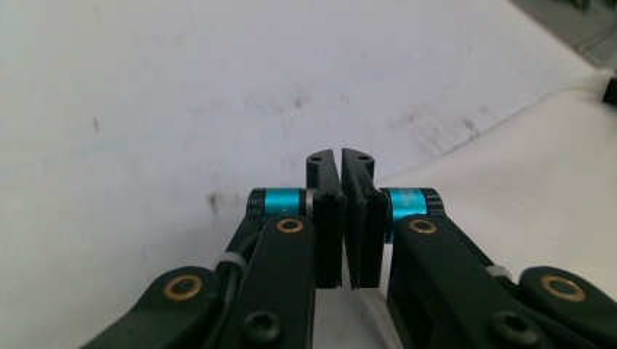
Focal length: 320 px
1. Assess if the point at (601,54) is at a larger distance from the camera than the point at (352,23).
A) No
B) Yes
B)
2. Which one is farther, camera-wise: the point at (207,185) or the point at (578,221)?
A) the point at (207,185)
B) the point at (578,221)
B)
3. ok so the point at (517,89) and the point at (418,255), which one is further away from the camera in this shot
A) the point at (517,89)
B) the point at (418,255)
A)
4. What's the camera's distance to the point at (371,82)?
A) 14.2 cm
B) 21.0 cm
B)
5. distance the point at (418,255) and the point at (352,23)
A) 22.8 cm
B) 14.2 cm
A)
